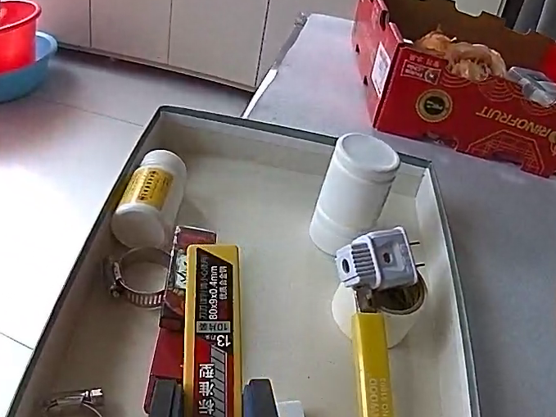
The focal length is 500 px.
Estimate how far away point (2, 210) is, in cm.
108.0
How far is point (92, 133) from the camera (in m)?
1.304
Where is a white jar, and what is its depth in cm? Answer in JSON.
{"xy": [151, 201], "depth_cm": 27.7}
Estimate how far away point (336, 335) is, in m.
0.269
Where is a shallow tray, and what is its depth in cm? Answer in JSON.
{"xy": [255, 179], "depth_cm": 35.4}
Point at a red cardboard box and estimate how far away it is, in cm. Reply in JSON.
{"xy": [415, 97], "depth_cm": 39.9}
